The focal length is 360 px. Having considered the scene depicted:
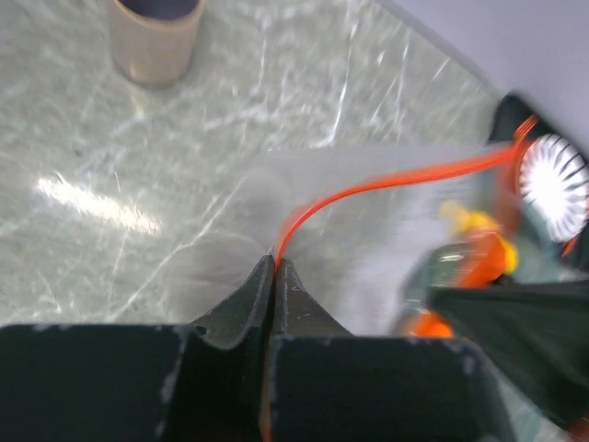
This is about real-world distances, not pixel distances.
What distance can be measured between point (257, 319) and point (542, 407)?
17.2 cm

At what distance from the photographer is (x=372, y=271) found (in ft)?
1.665

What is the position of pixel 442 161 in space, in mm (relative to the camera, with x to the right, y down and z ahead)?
(244, -101, 588)

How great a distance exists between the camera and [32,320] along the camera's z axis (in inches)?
13.64

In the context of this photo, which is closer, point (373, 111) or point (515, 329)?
point (515, 329)

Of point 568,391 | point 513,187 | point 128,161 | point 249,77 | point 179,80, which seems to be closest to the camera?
point 568,391

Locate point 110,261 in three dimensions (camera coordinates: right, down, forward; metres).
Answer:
(-0.193, 0.041, 0.380)

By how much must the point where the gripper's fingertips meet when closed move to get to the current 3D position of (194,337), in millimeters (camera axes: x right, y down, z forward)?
(-5, -5, -110)

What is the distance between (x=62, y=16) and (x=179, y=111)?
155 mm

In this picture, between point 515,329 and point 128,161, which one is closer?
point 515,329

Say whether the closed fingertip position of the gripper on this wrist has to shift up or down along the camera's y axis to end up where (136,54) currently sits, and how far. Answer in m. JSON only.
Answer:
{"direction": "up", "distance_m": 0.187}

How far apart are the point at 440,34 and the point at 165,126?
49.4 cm

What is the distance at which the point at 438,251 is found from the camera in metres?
0.510

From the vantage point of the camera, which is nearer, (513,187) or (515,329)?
(515,329)

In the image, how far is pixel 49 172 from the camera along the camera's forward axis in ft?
1.205

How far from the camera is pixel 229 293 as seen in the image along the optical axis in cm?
42.5

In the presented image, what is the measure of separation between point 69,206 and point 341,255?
32.8cm

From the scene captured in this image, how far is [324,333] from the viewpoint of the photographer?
0.249ft

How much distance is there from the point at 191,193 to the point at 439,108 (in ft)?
1.424

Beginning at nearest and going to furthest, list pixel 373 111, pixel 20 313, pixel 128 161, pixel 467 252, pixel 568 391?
1. pixel 568 391
2. pixel 20 313
3. pixel 128 161
4. pixel 467 252
5. pixel 373 111

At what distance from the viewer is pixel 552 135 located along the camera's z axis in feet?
2.268

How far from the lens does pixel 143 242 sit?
394 mm

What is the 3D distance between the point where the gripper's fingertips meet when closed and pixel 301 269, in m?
0.319

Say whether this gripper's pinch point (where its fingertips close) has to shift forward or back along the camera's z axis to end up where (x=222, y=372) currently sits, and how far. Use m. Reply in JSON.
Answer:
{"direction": "back", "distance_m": 0.103}

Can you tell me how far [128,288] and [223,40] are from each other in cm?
32.7

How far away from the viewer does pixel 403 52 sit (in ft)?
1.913

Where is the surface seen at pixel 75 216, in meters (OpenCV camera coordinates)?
(-0.226, -0.007, 0.372)
